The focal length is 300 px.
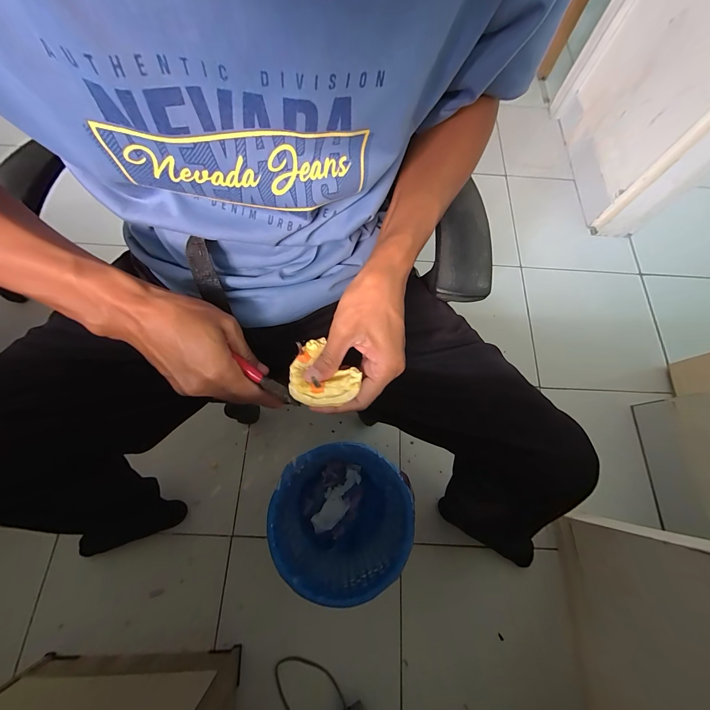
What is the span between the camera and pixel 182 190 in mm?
226

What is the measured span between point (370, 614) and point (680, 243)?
1850 mm

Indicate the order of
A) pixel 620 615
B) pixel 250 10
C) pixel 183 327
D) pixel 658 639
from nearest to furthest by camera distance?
pixel 250 10 → pixel 183 327 → pixel 658 639 → pixel 620 615

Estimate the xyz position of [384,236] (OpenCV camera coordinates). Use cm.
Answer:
(2.6, -10.5, 26.9)

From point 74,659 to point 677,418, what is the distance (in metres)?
1.474

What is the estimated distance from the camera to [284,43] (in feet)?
0.504

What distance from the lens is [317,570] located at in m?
0.566

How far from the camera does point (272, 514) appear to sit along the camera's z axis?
1.707ft

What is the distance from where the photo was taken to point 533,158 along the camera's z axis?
1.305 m

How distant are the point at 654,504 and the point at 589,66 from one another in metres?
1.431

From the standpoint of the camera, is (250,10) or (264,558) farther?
(264,558)

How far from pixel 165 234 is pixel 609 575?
942 millimetres

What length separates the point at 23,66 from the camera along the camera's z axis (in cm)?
15.5

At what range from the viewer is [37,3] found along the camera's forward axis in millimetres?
129

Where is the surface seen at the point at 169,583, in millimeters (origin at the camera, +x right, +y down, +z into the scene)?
(-424, 521, 690)

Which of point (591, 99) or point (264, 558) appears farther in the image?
point (591, 99)

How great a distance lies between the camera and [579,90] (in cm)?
115.0

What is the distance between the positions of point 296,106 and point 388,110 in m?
0.064

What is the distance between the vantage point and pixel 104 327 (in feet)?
0.805

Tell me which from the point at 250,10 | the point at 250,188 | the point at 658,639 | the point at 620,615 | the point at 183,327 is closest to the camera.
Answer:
the point at 250,10

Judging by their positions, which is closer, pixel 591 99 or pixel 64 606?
pixel 64 606

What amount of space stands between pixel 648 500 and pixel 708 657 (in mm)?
454

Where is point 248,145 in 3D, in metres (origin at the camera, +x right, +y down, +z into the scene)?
(-0.071, -0.140, 0.202)
